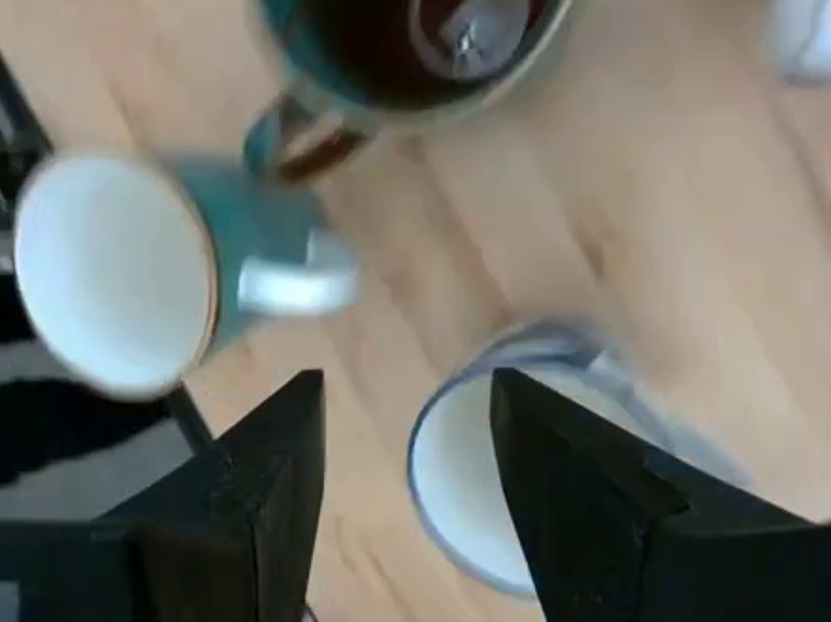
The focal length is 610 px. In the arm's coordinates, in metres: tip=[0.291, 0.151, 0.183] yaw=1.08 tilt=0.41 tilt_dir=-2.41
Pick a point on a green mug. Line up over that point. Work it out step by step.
Green mug: pixel (409, 27)
Where the gripper would land: (538, 243)
Offset right in the picture ≈ -0.061 m
Offset up in the picture ≈ 0.095 m
Picture right, in the arm's axes = (cos(yaw), sin(yaw)) = (cos(1.08), sin(1.08)) = (0.471, 0.882)
Picture up, in the arm's axes = (-sin(yaw), cos(yaw)) = (-0.882, 0.471)
Move = offset right × picture right + offset up × picture up = -0.061 × (0.471, 0.882) + 0.095 × (-0.882, 0.471) = (-0.113, -0.009) m
Goal = tip + move = (0.291, 0.151) + (-0.113, -0.009) = (0.178, 0.142) m
Length of the move = √((-0.113)² + (-0.009)²) = 0.113 m
Lined up before moving (within 0.02 m)? 0.113 ≥ 0.02, so no
